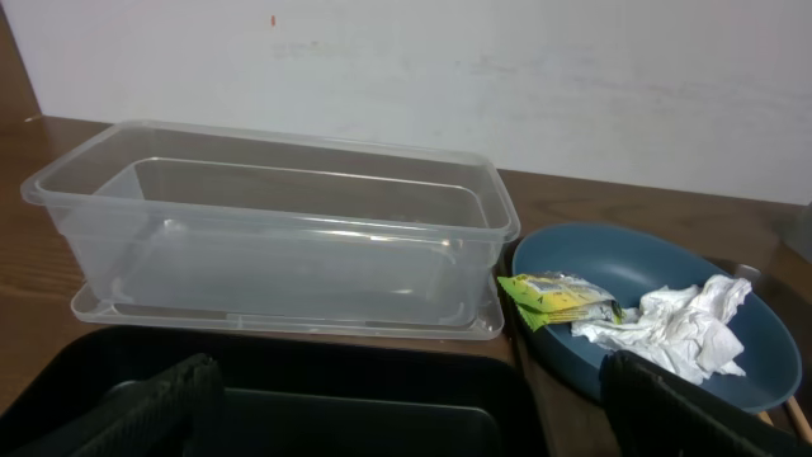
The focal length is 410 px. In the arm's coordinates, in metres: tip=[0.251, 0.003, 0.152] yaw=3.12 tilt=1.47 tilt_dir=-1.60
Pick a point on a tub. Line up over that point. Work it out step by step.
Tub: pixel (281, 241)
Spot straight below the gripper: below the image
Offset right in the image: about -0.076 m
Offset up in the image: about 0.165 m
Image right, in the arm's axes = (cos(yaw), sin(yaw)) = (cos(3.12), sin(3.12)) = (-1.000, 0.022)
Image up, in the arm's axes = (-sin(yaw), cos(yaw)) = (-0.022, -1.000)
Move = offset right * image right + offset up * image up = -0.076 * (-1.000, 0.022) + 0.165 * (-0.022, -1.000) = (0.072, -0.167) m
Target = tip + move = (0.251, 0.003) + (0.072, -0.167) = (0.323, -0.164) m
Distance to move = sqrt(0.072^2 + (-0.167)^2) = 0.182 m
Lined up before moving (within 0.02 m)? 0.182 >= 0.02, so no
